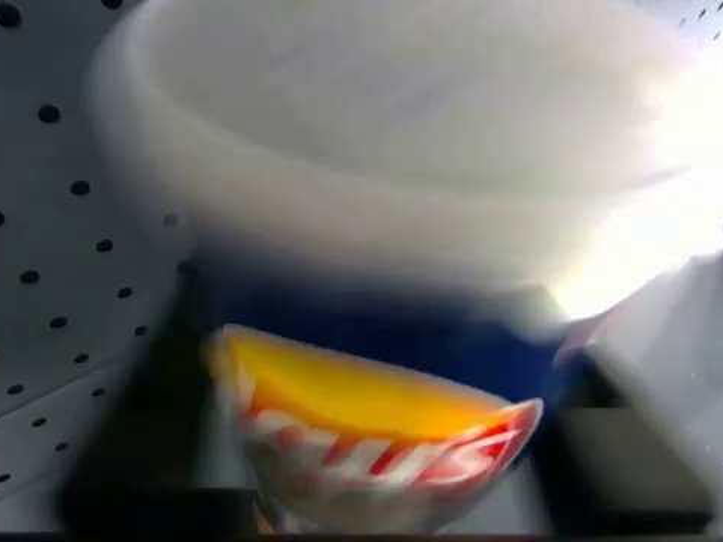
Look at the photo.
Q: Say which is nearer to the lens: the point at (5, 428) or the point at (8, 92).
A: The point at (8, 92)
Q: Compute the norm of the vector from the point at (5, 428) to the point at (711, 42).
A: 52.5 cm
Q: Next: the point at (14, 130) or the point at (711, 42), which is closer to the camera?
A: The point at (14, 130)
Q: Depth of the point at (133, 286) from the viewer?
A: 20.2 cm
